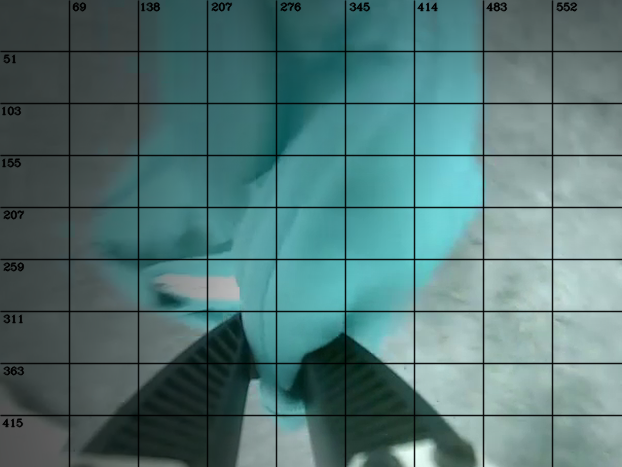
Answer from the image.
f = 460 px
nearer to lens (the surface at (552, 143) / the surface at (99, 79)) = The surface at (552, 143).
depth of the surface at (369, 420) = 9.0 cm.
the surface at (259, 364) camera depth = 12.6 cm.
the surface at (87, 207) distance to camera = 26.1 cm.
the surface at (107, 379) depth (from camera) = 27.2 cm.
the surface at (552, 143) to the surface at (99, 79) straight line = 22.6 cm.
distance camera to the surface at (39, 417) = 28.4 cm.
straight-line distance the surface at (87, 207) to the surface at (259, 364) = 18.3 cm.
